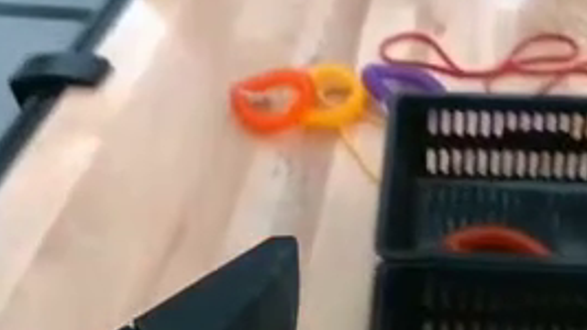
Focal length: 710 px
Taking depth into account, what's the distance between the spot at (x=135, y=150) and the spot at (x=203, y=84)? Report lengths in cm. Format: JSON -> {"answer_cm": 6.9}
Taking depth into account, what's the distance between the spot at (x=185, y=16) and the spot at (x=223, y=227)? Report lengths in cm. Format: JSON -> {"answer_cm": 21.5}
Taking depth into account, what's the distance between the spot at (x=240, y=229) and the spot at (x=555, y=181)? Report lengths in cm. Format: JSON -> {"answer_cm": 17.2}
